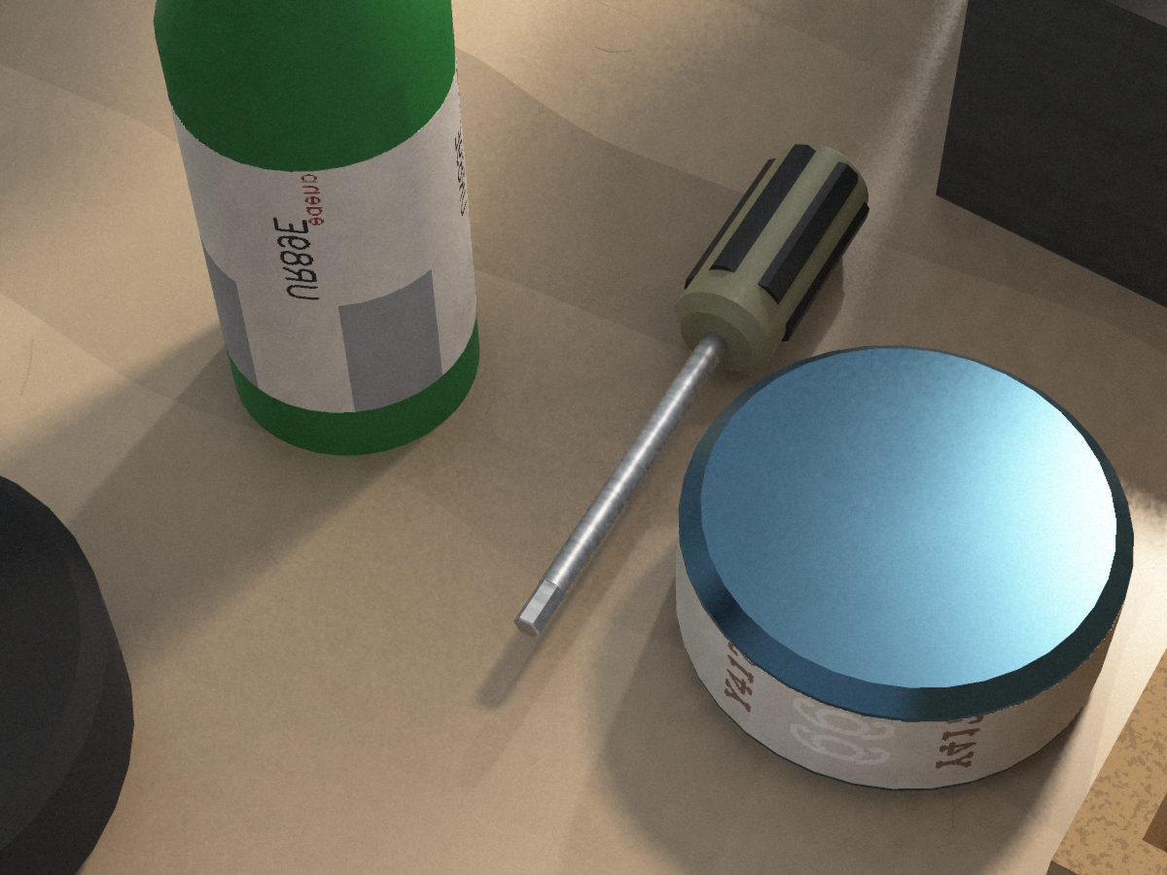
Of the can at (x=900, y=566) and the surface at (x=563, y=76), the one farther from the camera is the surface at (x=563, y=76).
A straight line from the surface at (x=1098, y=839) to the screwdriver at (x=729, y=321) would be 7.8 inches long.
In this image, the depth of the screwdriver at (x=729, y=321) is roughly 17.9 inches.
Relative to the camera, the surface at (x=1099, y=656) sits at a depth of 15.9 inches.
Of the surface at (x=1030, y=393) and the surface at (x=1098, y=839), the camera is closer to the surface at (x=1098, y=839).
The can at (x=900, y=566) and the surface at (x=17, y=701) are 6.3 inches apart.
